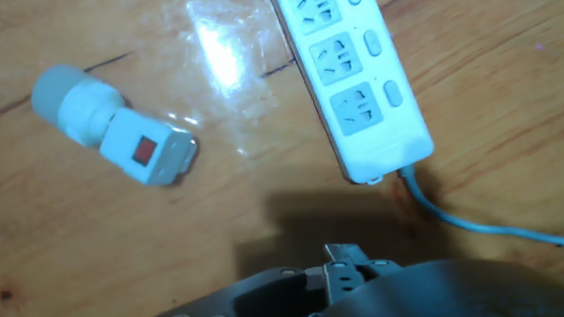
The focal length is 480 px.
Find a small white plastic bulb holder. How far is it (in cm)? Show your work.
Position in the image: (148, 146)
Edge pixels: (36, 82), (186, 169)
Size in pixels = sqrt((186 - 36)^2 + (169 - 82)^2) = 173 px
Physical size ≈ 12.8 cm
Distance from the camera = focal length * physical size / size in pixels = 480 * 12.8 / 173 = 35.5 cm
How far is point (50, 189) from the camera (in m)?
0.404
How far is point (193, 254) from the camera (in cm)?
41.1
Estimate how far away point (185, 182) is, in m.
0.408
